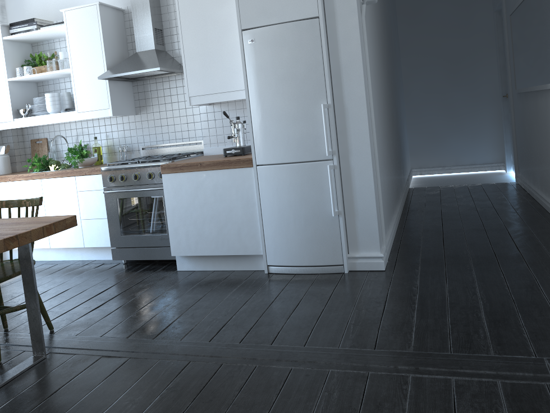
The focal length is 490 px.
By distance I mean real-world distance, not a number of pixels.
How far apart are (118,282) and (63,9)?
101 inches

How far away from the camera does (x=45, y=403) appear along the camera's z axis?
2.29 m

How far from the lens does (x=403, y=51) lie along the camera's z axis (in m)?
7.71

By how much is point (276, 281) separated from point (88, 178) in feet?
6.96

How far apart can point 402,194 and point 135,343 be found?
153 inches

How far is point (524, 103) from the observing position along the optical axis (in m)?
5.46

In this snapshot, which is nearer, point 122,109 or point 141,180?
point 141,180

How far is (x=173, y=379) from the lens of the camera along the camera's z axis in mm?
2374

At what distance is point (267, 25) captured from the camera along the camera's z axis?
3415 millimetres

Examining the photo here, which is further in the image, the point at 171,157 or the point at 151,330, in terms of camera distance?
the point at 171,157

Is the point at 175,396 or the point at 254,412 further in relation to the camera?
the point at 175,396

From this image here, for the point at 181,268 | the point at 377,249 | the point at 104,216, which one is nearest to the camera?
the point at 377,249

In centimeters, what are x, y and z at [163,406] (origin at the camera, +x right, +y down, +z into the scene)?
(-46, 82, 216)

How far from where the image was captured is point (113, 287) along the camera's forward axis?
12.6 ft

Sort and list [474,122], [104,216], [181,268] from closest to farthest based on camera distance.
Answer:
[181,268], [104,216], [474,122]

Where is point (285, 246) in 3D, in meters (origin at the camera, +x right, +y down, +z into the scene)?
(0.08, 0.29, 3.68)

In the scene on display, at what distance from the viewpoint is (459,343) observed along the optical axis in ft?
7.95

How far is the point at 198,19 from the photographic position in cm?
389

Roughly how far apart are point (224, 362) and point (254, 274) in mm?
1350

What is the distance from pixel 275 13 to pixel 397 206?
8.32 feet

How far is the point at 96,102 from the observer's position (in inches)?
177

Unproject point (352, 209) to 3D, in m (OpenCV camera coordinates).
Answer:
(0.56, 0.02, 3.56)

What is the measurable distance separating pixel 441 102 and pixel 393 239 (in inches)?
166
